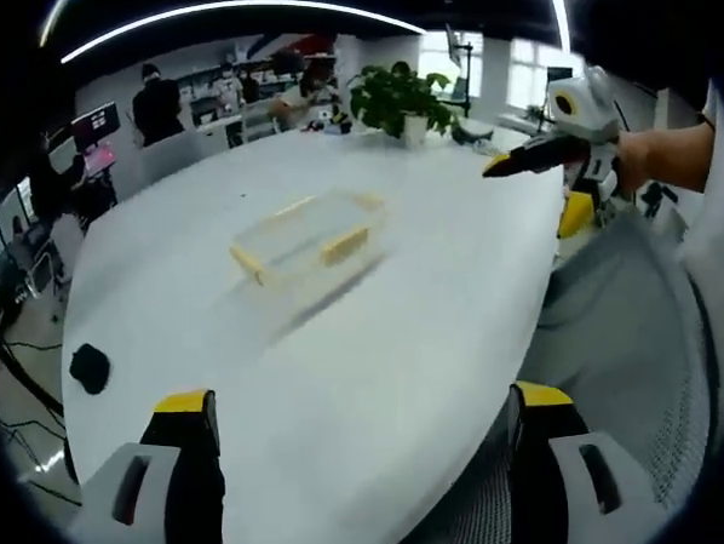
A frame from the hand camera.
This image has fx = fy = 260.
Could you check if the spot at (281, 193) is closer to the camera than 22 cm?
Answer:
no
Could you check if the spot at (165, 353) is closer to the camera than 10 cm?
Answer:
no
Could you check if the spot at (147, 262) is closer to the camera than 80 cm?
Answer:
yes
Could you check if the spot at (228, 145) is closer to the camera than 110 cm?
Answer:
no
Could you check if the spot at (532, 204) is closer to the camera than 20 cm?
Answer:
no
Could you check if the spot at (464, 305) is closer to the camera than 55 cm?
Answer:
yes
